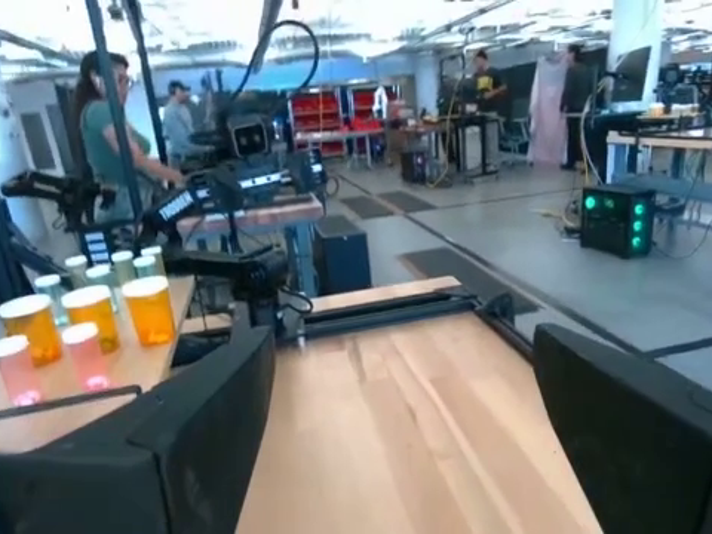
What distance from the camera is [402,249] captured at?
4.157 metres

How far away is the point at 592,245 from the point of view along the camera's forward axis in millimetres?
3702

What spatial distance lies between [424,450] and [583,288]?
2820mm

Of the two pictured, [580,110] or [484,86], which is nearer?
[580,110]

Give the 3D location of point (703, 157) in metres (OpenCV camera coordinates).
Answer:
(2.317, -0.726, 3.118)

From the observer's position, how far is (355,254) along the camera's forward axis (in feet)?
8.625

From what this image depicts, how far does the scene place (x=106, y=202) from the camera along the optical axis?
83.58 inches

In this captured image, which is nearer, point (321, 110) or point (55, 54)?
point (55, 54)

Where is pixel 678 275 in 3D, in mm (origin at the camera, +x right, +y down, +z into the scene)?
(2060, 52, 3000)

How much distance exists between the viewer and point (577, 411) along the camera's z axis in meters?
0.089

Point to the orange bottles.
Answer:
(91, 315)

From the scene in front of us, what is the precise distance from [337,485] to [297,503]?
4.4cm

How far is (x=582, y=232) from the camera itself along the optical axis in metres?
3.779

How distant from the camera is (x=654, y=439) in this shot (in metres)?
0.069

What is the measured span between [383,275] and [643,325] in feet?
5.611

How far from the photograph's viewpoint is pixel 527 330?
2.522 meters

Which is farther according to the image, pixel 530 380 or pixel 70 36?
pixel 70 36

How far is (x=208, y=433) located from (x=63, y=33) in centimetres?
536.3
